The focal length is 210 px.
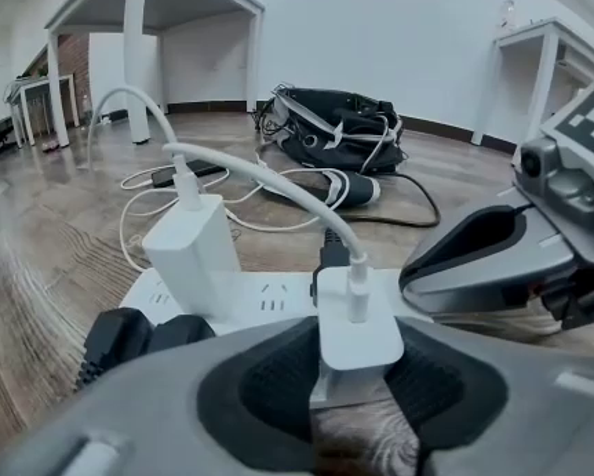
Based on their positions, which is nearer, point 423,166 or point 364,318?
point 364,318

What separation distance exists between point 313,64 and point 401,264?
57.15 inches

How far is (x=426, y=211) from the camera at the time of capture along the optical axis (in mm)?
283

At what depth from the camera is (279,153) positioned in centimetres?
52.0

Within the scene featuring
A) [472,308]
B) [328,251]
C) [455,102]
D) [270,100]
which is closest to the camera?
[472,308]

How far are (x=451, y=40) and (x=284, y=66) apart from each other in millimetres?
1099

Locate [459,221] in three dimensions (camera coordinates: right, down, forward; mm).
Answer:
(113, -10, 117)

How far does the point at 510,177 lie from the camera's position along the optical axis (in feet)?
1.547

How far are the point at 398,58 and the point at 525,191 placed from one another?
4.642ft

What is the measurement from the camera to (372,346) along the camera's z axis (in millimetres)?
85

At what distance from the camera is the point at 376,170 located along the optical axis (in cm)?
38.8

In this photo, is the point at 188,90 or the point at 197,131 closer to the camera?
the point at 197,131

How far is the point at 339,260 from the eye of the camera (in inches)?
5.60

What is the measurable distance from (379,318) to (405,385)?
3.8 centimetres

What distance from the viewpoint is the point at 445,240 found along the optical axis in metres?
0.117

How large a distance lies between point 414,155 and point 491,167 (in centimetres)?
35.7

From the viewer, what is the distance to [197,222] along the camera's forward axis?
129 millimetres

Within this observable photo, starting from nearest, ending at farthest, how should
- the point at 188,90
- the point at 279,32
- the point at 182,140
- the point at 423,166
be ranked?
the point at 423,166
the point at 182,140
the point at 279,32
the point at 188,90

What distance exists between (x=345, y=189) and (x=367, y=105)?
52.5 cm

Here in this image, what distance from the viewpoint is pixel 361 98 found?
59.2cm

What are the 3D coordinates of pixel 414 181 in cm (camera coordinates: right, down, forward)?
(21.7, -10.6, 33.9)

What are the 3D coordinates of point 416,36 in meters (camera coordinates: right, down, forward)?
(0.645, -1.220, 0.777)

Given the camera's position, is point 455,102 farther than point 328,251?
Yes
